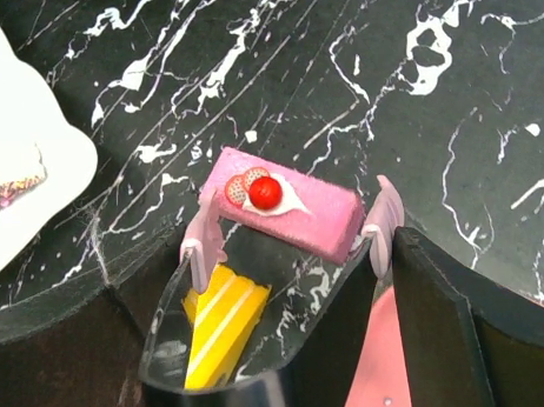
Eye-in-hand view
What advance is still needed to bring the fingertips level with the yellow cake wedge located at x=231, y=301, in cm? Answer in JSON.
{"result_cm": 2.1}
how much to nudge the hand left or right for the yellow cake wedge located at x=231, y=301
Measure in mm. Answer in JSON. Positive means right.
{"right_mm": -29}
